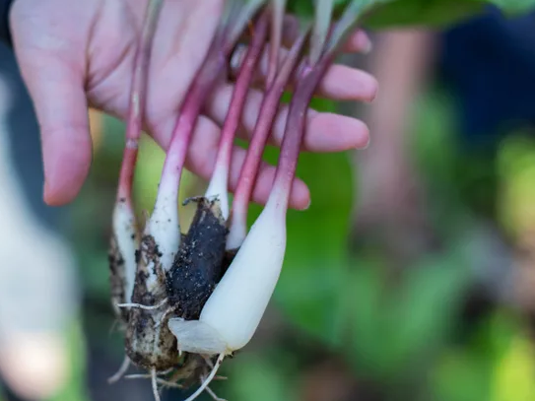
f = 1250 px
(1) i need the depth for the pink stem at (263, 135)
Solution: Approximately 0.49 metres.
